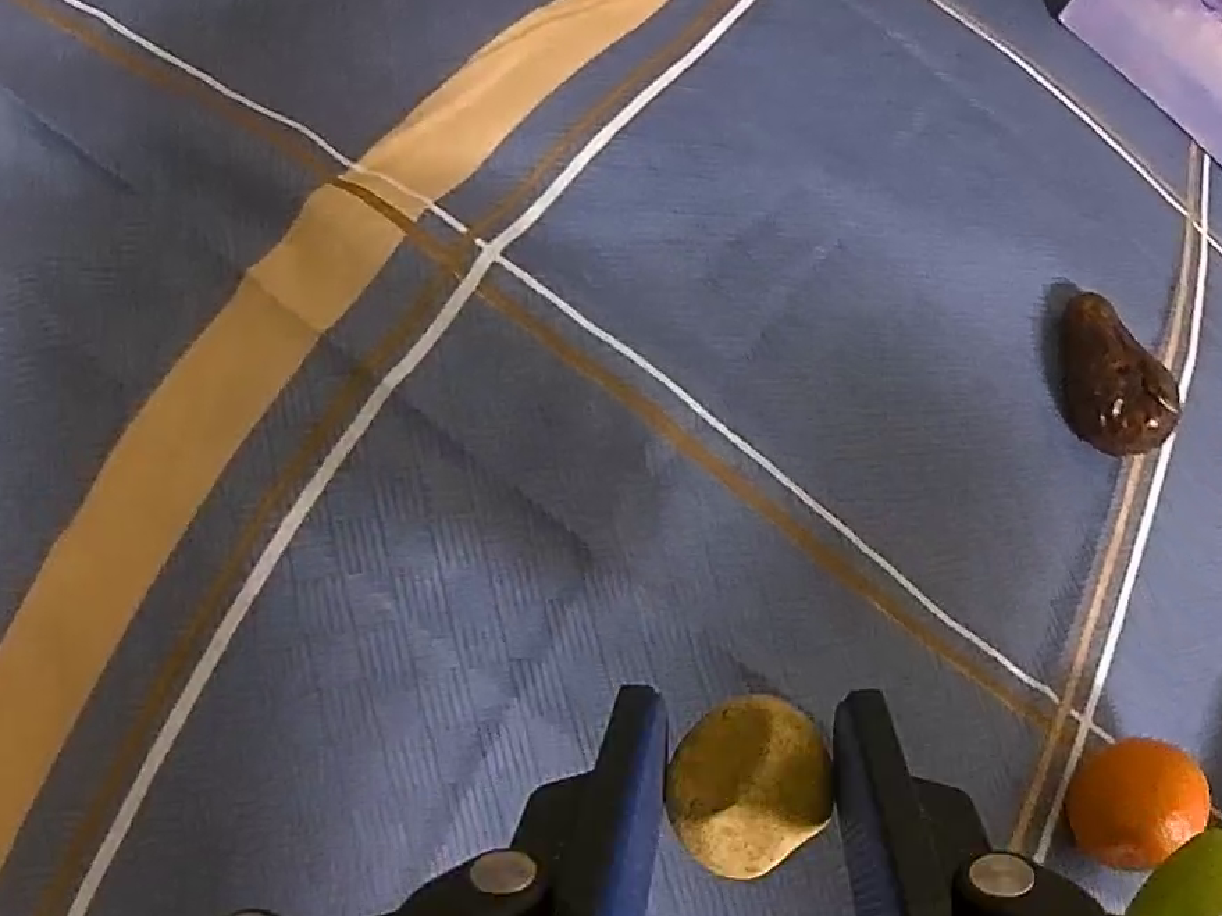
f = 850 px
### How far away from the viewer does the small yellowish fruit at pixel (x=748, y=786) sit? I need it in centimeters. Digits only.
10.6

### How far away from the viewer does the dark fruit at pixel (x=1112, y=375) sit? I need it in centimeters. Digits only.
23.0

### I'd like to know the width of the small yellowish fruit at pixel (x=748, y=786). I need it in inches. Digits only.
1.0

